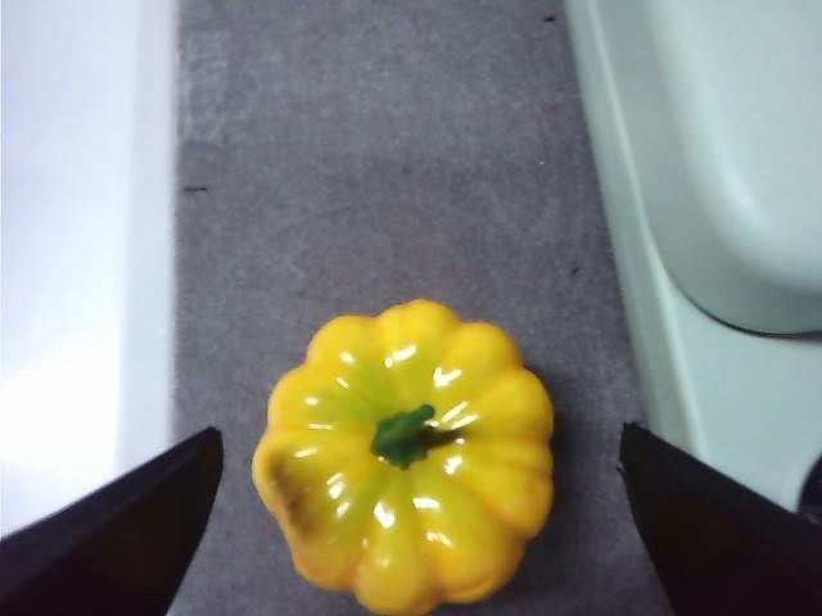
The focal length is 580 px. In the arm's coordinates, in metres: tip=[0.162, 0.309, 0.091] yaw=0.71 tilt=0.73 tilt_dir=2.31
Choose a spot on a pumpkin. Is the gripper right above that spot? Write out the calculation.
Pumpkin: at (405, 449)
Spot straight below the gripper: (426, 451)
Error right in the image ≈ -0.005 m
Error up in the image ≈ 0.000 m
Image right, in the arm's axes = (cos(yaw), sin(yaw)) = (cos(0.71), sin(0.71)) = (0.758, 0.652)
Image up, in the arm's axes = (-sin(yaw), cos(yaw)) = (-0.652, 0.758)
Move = error right * image right + error up * image up = -0.005 * (0.758, 0.652) + 0.000 * (-0.652, 0.758) = (-0.004, -0.003) m
Target = tip + move = (0.162, 0.309) + (-0.004, -0.003) = (0.158, 0.306) m
Length of the move = sqrt((-0.004)^2 + (-0.003)^2) = 0.005 m
Lined up (within 0.02 m)? 0.005 < 0.02, so yes
